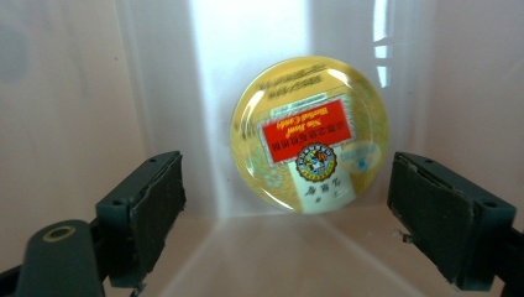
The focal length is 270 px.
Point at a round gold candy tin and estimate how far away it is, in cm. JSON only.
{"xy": [310, 124], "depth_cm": 11.7}
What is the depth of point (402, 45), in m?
0.132
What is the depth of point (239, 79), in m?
0.137
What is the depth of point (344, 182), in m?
0.125
